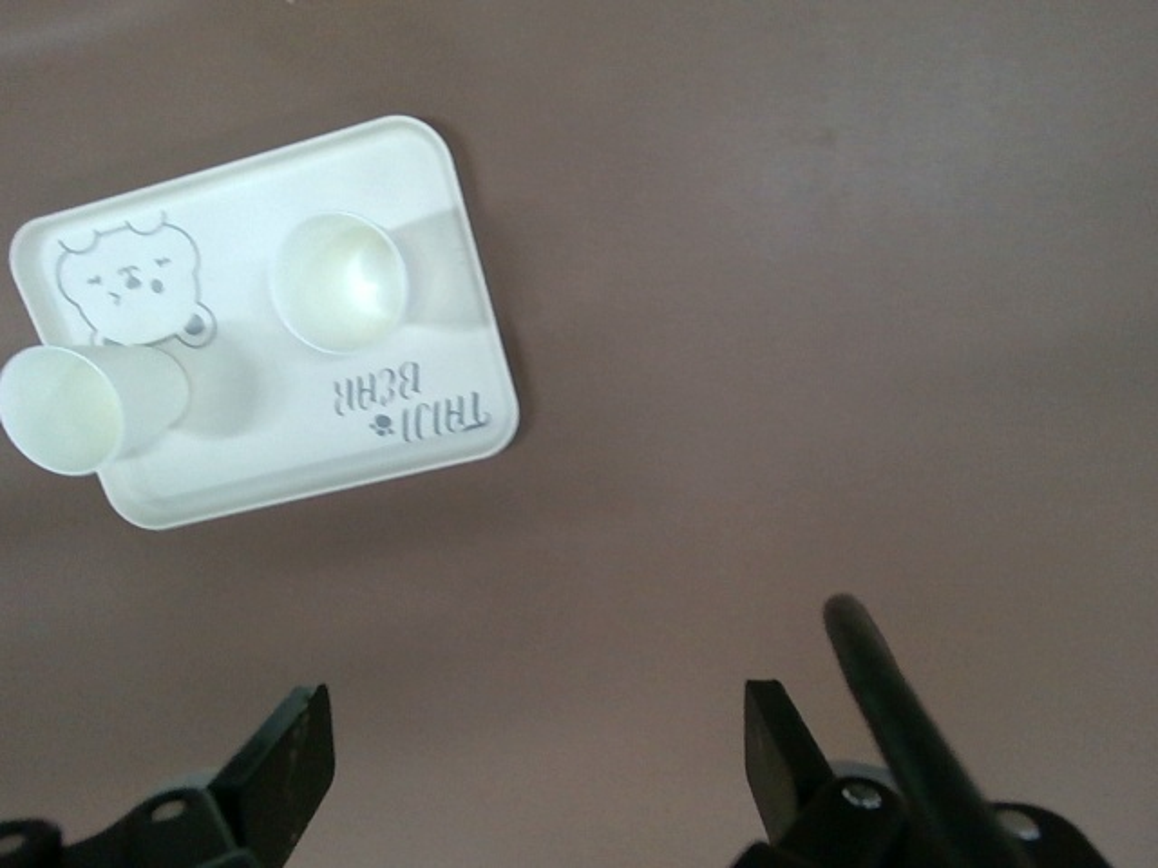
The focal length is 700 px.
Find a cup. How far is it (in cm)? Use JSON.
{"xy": [82, 407], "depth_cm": 43.5}
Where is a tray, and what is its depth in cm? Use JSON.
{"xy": [286, 420], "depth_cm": 48.3}
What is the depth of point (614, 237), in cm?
44.1
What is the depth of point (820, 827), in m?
0.097
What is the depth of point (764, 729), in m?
0.129
